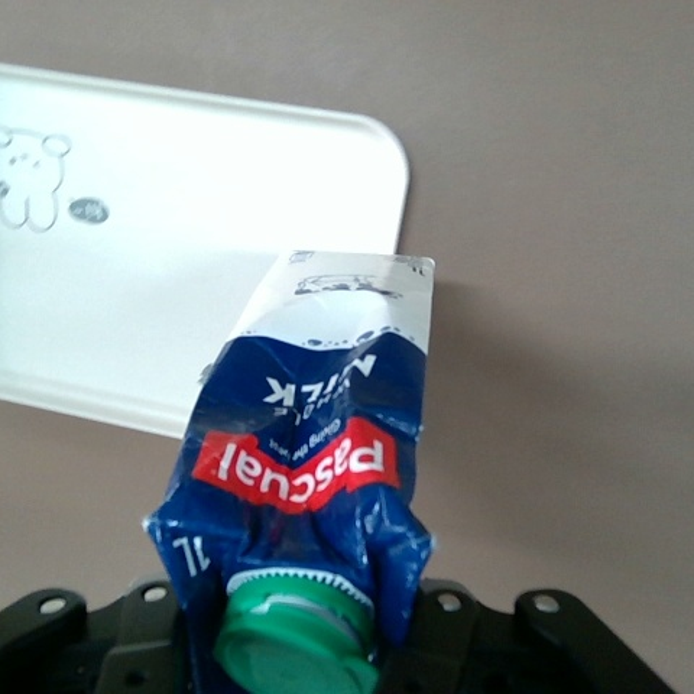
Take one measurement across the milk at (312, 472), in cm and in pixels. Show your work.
Actual size: about 5.3 cm
Opposite edges: (174, 471), (416, 474)
Size in pixels = sqrt((416 - 174)^2 + (474 - 471)^2) = 242 px
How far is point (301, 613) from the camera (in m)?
0.103
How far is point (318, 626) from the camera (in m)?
0.102
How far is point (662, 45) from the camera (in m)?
0.296
